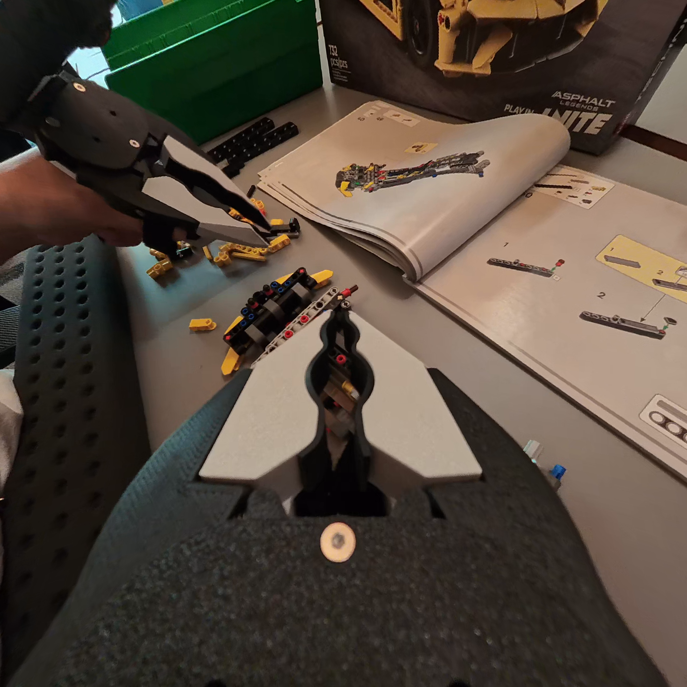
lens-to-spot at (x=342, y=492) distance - 178 mm.
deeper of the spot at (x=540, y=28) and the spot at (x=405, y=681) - The spot at (x=540, y=28).
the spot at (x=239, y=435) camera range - 73 mm.
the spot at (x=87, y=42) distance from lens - 145 mm.
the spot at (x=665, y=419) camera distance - 163 mm.
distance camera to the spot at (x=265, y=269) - 283 mm.
